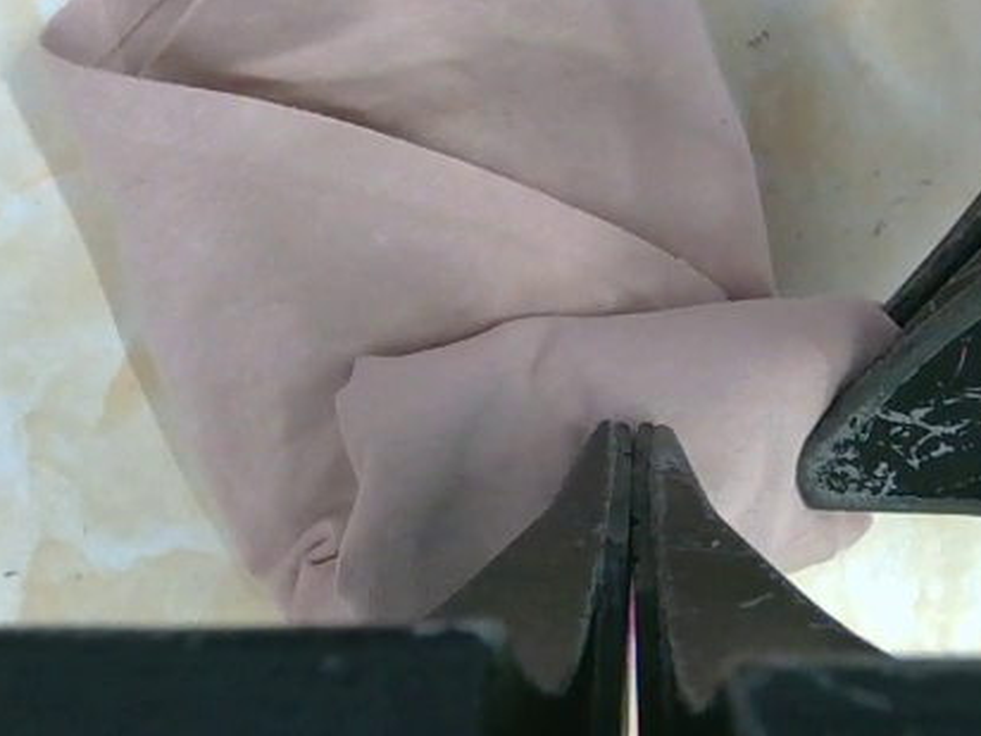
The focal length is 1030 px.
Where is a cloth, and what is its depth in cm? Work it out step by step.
Location: (382, 70)
Edges: (166, 404), (729, 99)
Size in pixels = √((729 - 166)² + (404 - 99)²) = 640 px
Real size ≈ 9.9 cm
Depth = focal length · real size / size in pixels = 1030 · 9.9 / 640 = 15.9 cm
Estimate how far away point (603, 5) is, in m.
0.16
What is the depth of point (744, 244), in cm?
17.4
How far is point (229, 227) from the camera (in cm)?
14.7
